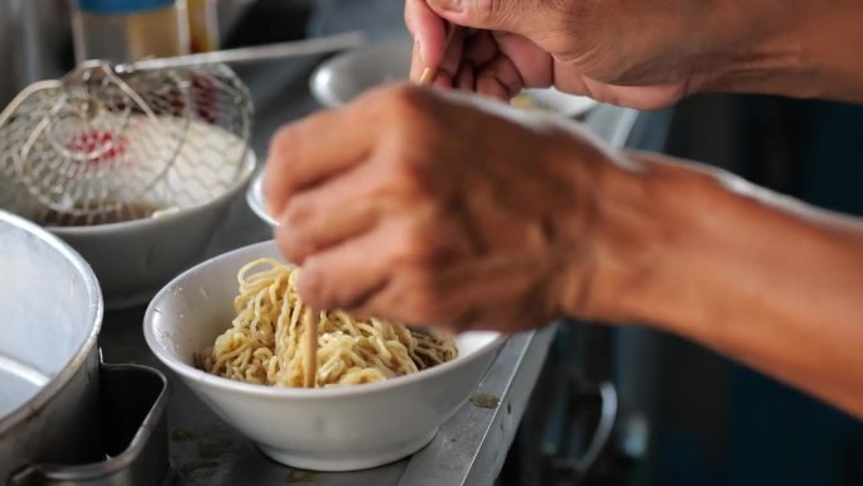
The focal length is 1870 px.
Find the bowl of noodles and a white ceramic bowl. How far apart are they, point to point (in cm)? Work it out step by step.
Bowl of noodles: at (308, 365), depth ≈ 82.1 cm
White ceramic bowl: at (308, 410), depth ≈ 78.6 cm
Offset across the image ≈ 1.7 cm
Depth offset = 82.1 − 78.6 = 3.5 cm
Total distance = √(offset across the image² + depth offset²) = √(1.7² + 3.5²) = 3.9 cm
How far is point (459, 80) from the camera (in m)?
1.019
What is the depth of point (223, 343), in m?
0.863
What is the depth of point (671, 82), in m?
0.992
